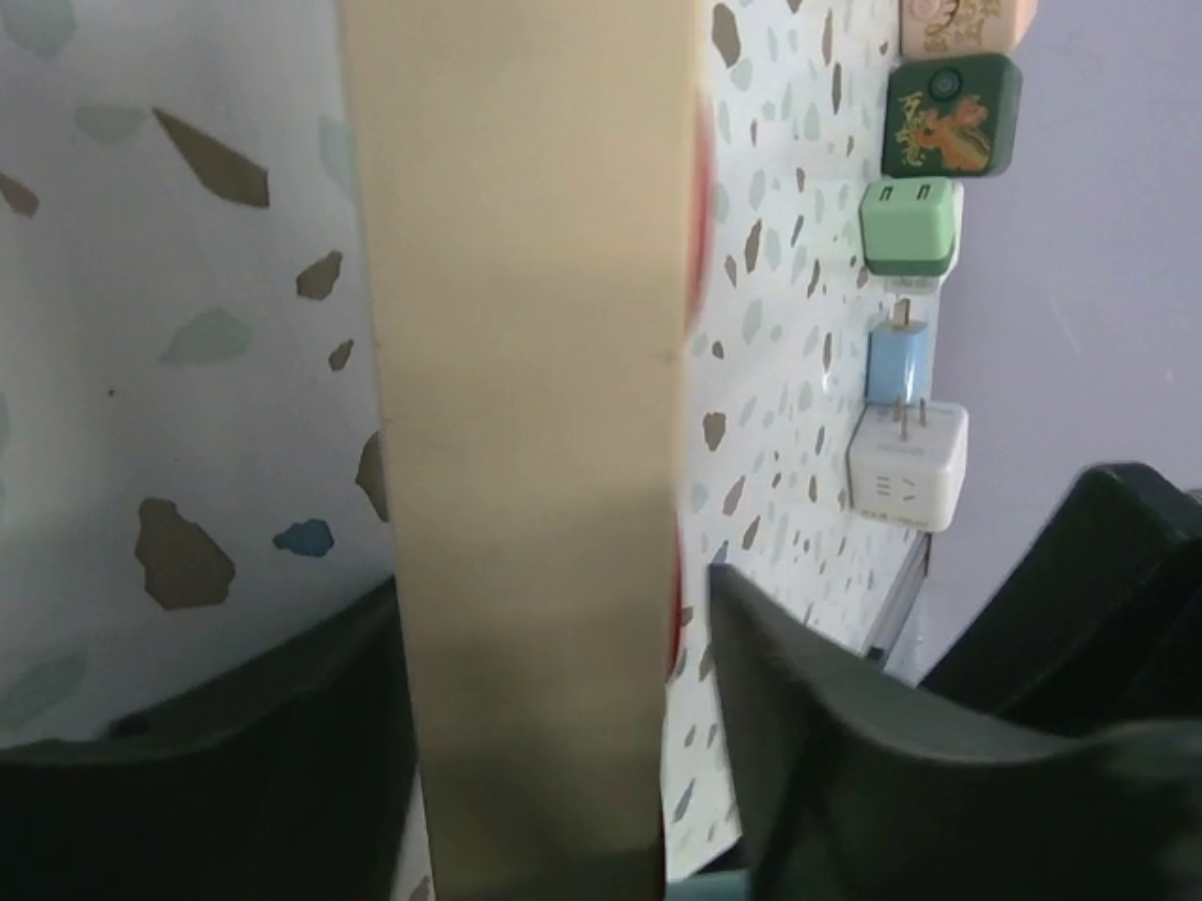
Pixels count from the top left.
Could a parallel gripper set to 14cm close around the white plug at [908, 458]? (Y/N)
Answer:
Y.
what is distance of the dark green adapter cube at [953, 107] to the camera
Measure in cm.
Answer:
36.3cm.
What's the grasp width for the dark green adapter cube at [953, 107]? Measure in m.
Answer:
0.063m.
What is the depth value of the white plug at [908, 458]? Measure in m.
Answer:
0.408m.
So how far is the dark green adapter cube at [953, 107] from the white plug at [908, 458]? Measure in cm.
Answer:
18.2cm.
